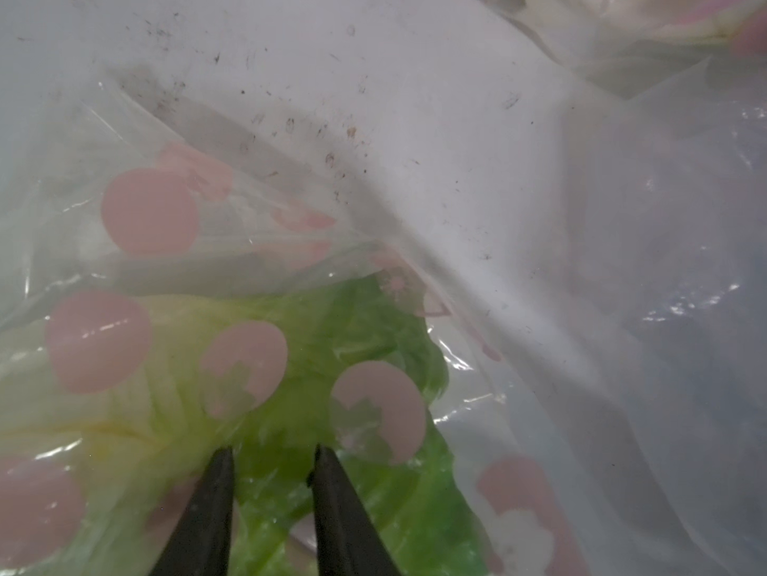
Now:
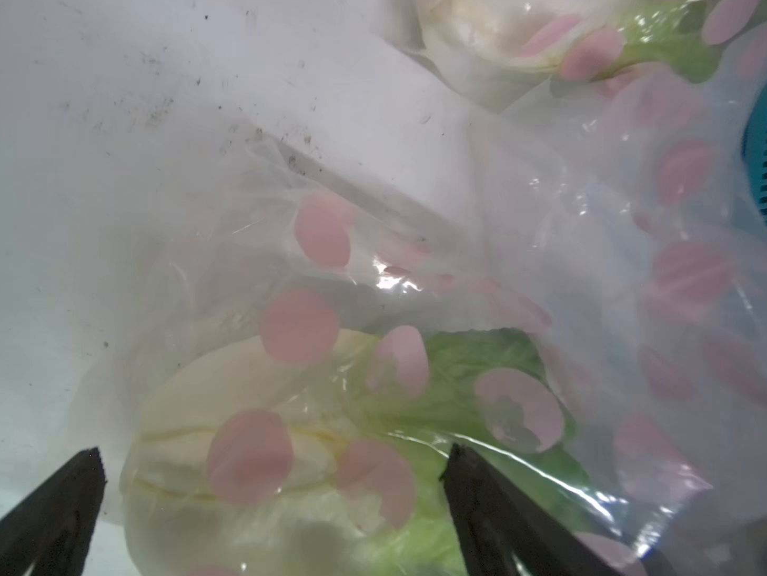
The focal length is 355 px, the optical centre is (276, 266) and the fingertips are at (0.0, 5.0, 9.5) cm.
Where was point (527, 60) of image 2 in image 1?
[684, 28]
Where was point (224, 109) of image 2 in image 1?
[248, 94]
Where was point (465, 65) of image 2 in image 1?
[585, 31]
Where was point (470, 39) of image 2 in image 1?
out of view
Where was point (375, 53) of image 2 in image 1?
[455, 13]
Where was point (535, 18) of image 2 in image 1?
out of view
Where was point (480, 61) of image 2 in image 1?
[607, 28]
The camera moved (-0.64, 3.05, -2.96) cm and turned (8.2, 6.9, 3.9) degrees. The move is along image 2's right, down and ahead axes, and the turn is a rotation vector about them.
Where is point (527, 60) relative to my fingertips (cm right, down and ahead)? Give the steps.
In image 1: (684, 28)
Lens distortion: small, but non-square pixels can throw off triangulation
Depth ≈ 17.8 cm
Right of the camera ≈ 12.7 cm
Down from the camera ≈ -9.7 cm
From the fingertips = (right, down, depth) − fingertips = (12.7, -9.7, 17.8) − (0.0, 5.0, 9.5) = (12.7, -14.7, 8.3) cm
Would closing now pinch that exact spot? no
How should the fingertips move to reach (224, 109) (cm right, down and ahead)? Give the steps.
In image 1: (248, 94)
Lens distortion: small
Corrected for the turn = (248, 94) rotated by (-8.2, -6.9, -3.9) degrees = (198, 154)
Disparity in y = 154 − 109 = 45 px
Pixels from centre = 154 − 266 = -112 px
Depth = (focal length × move down − pixels from centre × move ahead) / disparity = (355 × 3.05 − (-112) × (-2.96)) / 45 = (1082.75 − 331.52) / 45 = 751.23 / 45 = 16.7 cm
Right of the camera ≈ -2.4 cm
Down from the camera ≈ -6.9 cm
From the fingertips = (right, down, depth) − fingertips = (-2.4, -6.9, 16.7) − (0.0, 5.0, 9.5) = (-2.4, -11.9, 7.2) cm
Would closing now pinch that exact spot? no
